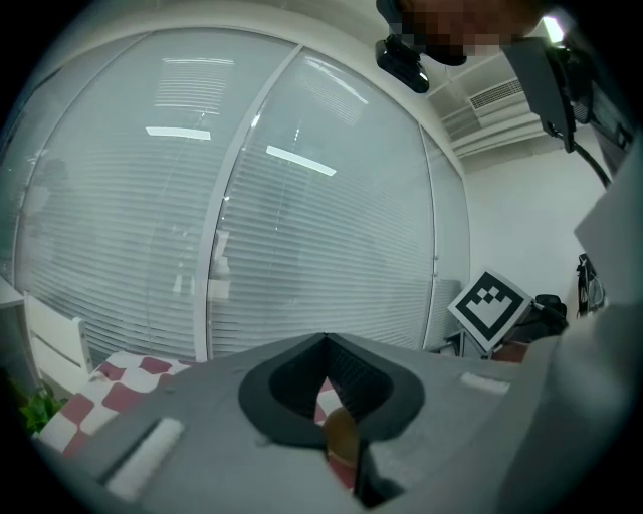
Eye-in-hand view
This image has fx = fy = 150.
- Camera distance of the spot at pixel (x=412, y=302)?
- Close to 69.8 cm.
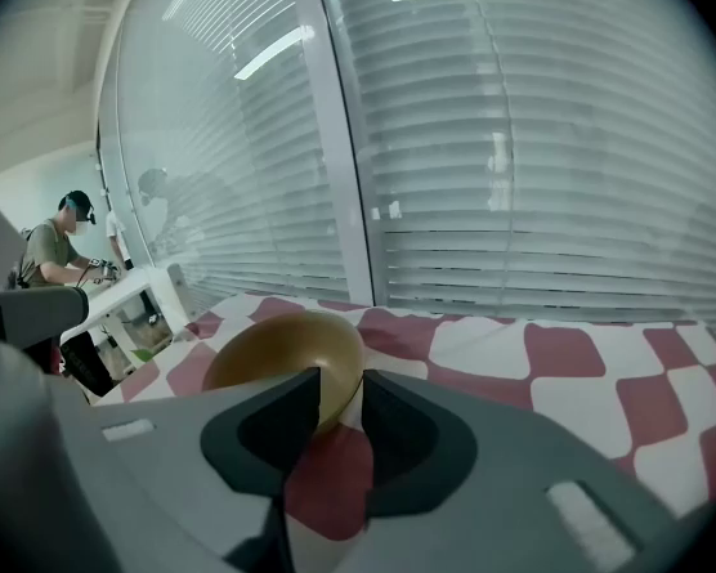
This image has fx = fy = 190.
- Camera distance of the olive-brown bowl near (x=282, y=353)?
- Close to 16.3 cm.
